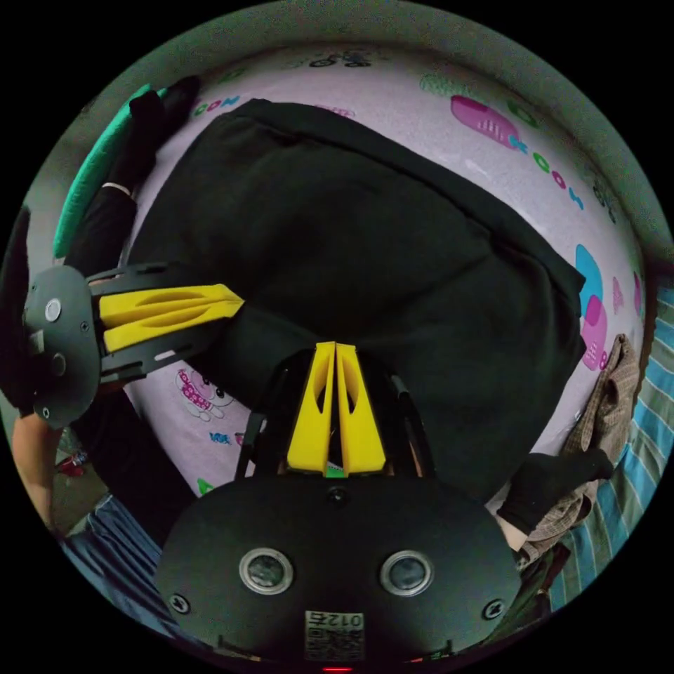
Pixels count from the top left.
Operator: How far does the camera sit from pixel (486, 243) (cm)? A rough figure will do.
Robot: Roughly 13 cm.
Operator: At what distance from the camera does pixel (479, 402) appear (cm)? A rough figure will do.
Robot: 15 cm.
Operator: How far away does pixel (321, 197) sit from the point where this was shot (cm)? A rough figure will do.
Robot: Close to 13 cm.
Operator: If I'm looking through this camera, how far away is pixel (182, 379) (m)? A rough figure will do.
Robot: About 0.25 m from the camera.
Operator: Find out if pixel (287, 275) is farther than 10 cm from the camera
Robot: yes
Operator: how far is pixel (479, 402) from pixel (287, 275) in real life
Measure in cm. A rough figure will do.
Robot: Approximately 21 cm.
